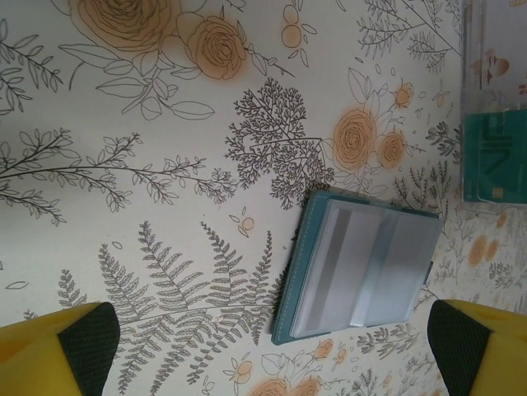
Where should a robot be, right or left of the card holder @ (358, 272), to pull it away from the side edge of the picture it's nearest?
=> Left
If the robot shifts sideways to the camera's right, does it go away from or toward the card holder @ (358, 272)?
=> Toward
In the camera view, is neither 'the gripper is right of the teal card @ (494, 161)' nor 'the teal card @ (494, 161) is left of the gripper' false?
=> No
